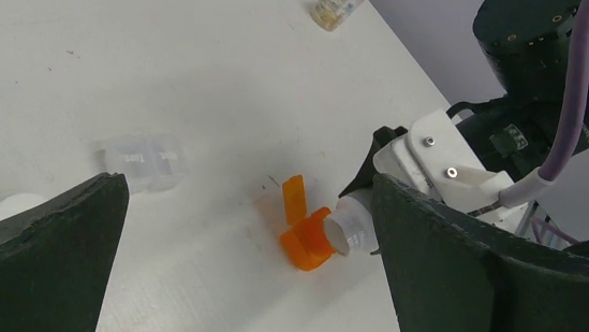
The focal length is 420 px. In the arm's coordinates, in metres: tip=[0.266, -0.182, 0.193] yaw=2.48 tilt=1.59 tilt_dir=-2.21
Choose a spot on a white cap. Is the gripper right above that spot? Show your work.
White cap: pixel (349, 227)
Spot straight below the gripper: (101, 316)
Offset right in the picture ≈ 0.158 m
Offset up in the picture ≈ 0.077 m
Picture right, in the arm's axes = (cos(yaw), sin(yaw)) = (cos(2.48), sin(2.48)) = (-0.789, 0.614)
Picture up, in the arm's axes = (-sin(yaw), cos(yaw)) = (-0.614, -0.789)
Move = offset right × picture right + offset up × picture up = 0.158 × (-0.789, 0.614) + 0.077 × (-0.614, -0.789) = (-0.172, 0.036) m
Goal = tip + move = (0.266, -0.182) + (-0.172, 0.036) = (0.094, -0.146) m
Length of the move = √((-0.172)² + 0.036²) = 0.176 m
Lined up (within 0.02 m)? 0.176 ≥ 0.02, so no
